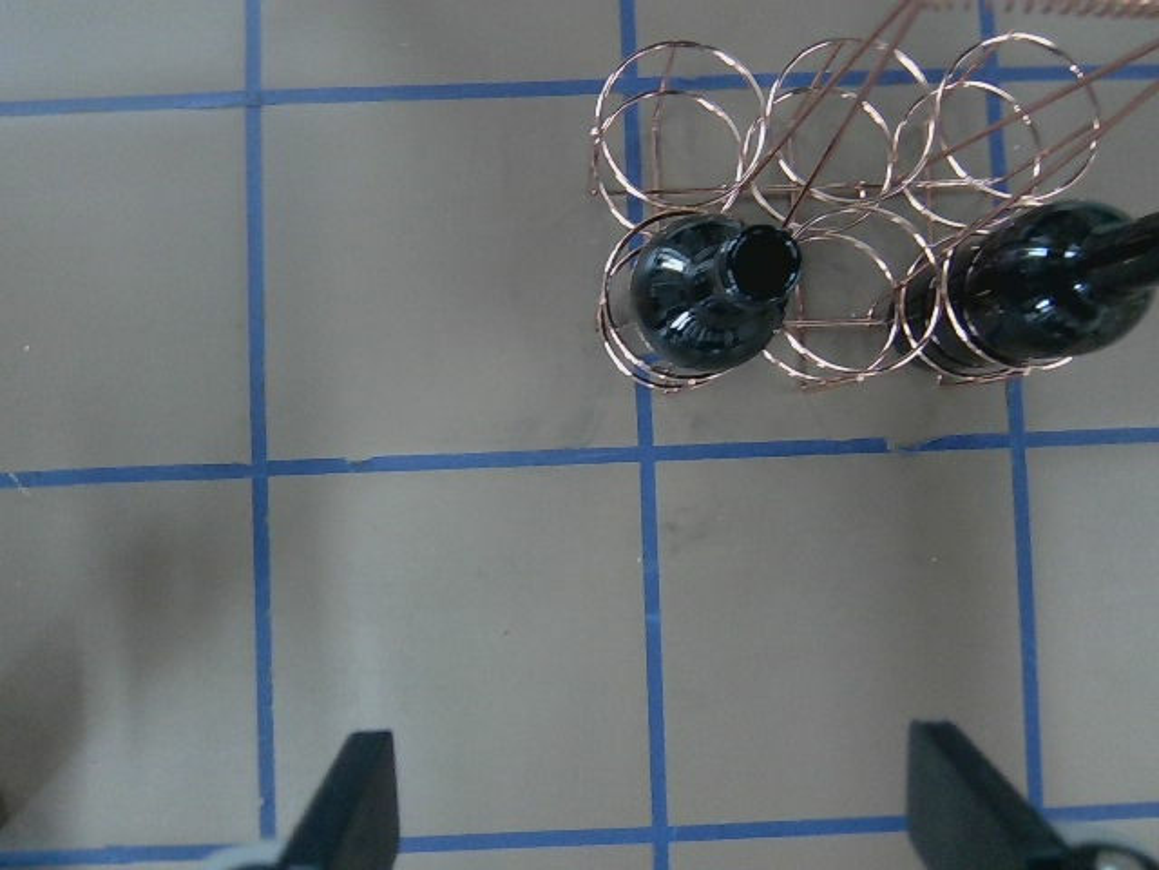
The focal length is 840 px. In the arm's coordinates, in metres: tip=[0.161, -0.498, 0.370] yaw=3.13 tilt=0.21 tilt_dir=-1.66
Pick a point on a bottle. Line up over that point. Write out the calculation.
Bottle: at (690, 303)
Going straight down, the gripper lands at: (596, 582)
Gap right in the picture ≈ 0.039 m
Gap up in the picture ≈ 0.129 m
Picture right, in the arm's axes = (cos(yaw), sin(yaw)) = (cos(3.13), sin(3.13)) = (-1.000, 0.012)
Picture up, in the arm's axes = (-sin(yaw), cos(yaw)) = (-0.012, -1.000)
Move = gap right × picture right + gap up × picture up = 0.039 × (-1.000, 0.012) + 0.129 × (-0.012, -1.000) = (-0.041, -0.129) m
Goal = tip + move = (0.161, -0.498) + (-0.041, -0.129) = (0.120, -0.627) m
Length of the move = √((-0.041)² + (-0.129)²) = 0.135 m
Lined up to begin with (within 0.02 m)? 0.135 ≥ 0.02, so no
